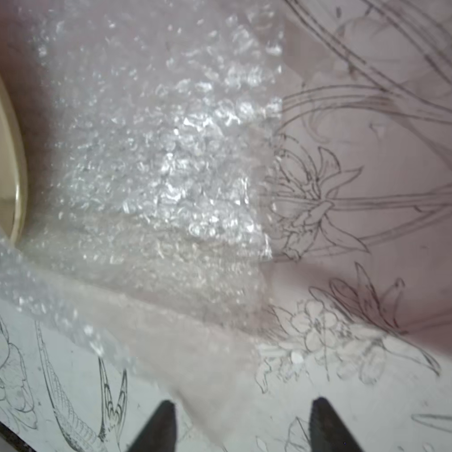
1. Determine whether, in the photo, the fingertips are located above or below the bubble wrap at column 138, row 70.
In the photo, the fingertips are below the bubble wrap at column 138, row 70.
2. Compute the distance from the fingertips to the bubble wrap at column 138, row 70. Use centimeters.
13.7 cm in a straight line.
